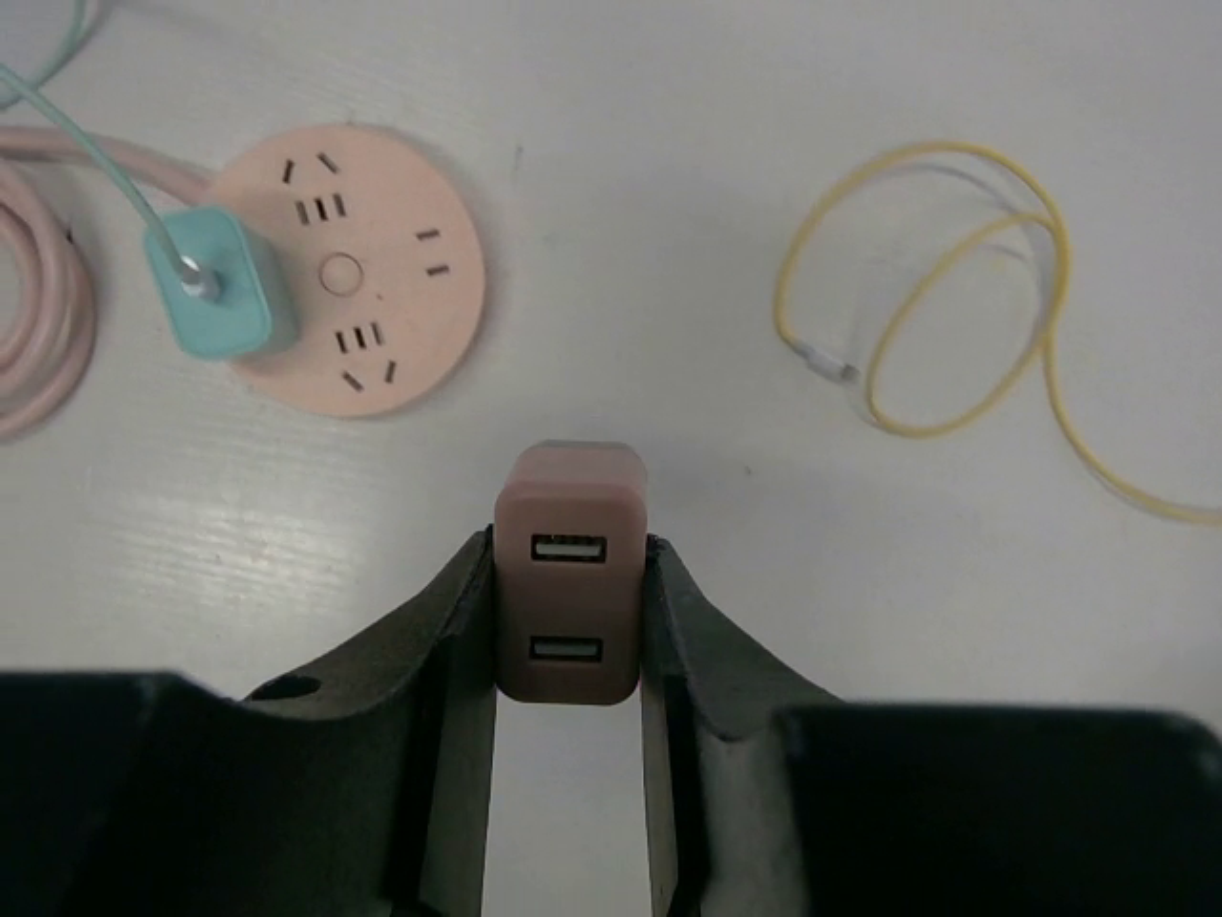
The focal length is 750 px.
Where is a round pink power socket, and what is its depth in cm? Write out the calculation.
Pixel: (371, 230)
Endpoints: (331, 126), (373, 413)
Apparent size = √((373 - 331)² + (413 - 126)²) = 290 px
True size ≈ 10.0 cm
Distance = focal length · true size / apparent size = 750 · 10.0 / 290 = 25.9 cm
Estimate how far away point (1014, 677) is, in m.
0.380
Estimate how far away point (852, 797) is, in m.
0.036
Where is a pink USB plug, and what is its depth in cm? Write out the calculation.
Pixel: (569, 526)
Endpoints: (497, 570), (642, 575)
Apparent size = √((642 - 497)² + (575 - 570)²) = 145 px
True size ≈ 2.4 cm
Distance = focal length · true size / apparent size = 750 · 2.4 / 145 = 12.4 cm
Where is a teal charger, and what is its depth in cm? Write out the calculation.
Pixel: (249, 319)
Endpoints: (195, 209), (246, 355)
Apparent size = √((246 - 195)² + (355 - 209)²) = 155 px
True size ≈ 4.3 cm
Distance = focal length · true size / apparent size = 750 · 4.3 / 155 = 20.8 cm
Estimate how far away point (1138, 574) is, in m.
0.389
